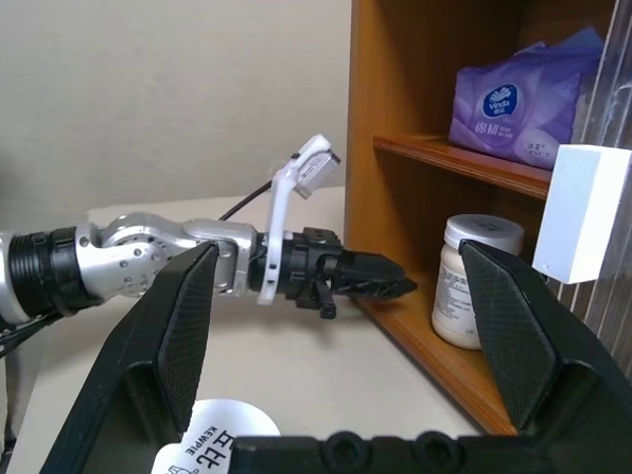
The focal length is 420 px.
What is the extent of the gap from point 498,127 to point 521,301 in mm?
208

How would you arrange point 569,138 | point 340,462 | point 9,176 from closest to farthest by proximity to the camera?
1. point 340,462
2. point 569,138
3. point 9,176

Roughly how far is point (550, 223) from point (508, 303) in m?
0.102

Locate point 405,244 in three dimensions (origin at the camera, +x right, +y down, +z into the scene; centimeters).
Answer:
(8.0, 0.7, 37.9)

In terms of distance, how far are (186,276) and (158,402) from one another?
26 mm

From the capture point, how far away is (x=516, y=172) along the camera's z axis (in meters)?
0.220

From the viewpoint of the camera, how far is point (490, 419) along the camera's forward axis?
24.9 cm

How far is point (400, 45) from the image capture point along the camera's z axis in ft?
1.006

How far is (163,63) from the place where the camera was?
2.499ft

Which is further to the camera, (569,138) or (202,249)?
(569,138)

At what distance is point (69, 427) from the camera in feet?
0.192

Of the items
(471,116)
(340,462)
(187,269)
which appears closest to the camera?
(340,462)

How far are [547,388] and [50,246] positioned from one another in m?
0.282

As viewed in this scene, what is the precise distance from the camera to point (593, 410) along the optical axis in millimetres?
66

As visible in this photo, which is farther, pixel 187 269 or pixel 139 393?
pixel 187 269

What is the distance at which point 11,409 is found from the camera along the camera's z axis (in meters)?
0.914

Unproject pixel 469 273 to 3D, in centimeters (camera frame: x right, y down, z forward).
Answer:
(3.9, 0.9, 10.6)

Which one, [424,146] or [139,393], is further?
[424,146]

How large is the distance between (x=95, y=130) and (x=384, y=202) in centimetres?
66.2

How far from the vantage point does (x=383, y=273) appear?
323 mm

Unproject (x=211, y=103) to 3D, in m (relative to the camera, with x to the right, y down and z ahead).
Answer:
(-0.204, -0.262, 0.807)

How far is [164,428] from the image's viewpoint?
75 millimetres
